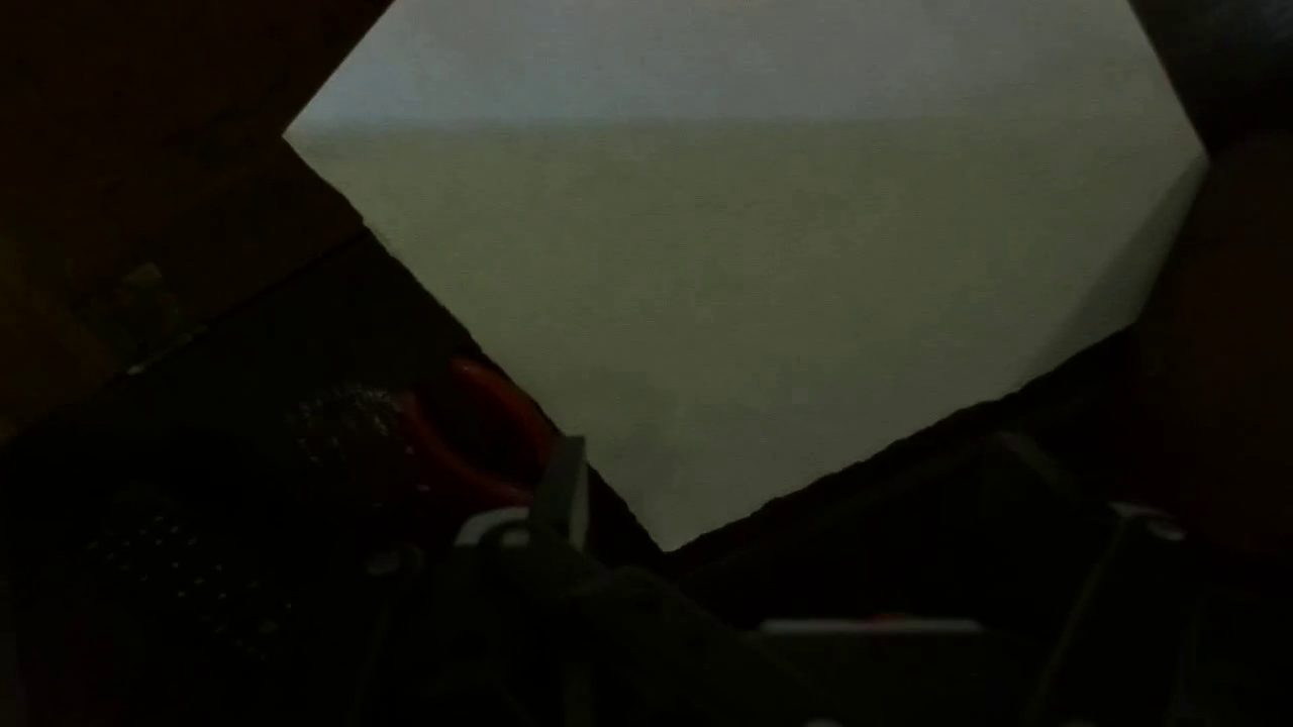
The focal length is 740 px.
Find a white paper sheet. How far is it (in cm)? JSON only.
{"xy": [774, 218], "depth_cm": 29.5}
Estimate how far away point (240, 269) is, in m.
0.29
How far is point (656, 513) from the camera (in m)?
0.36
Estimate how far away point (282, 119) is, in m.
0.27
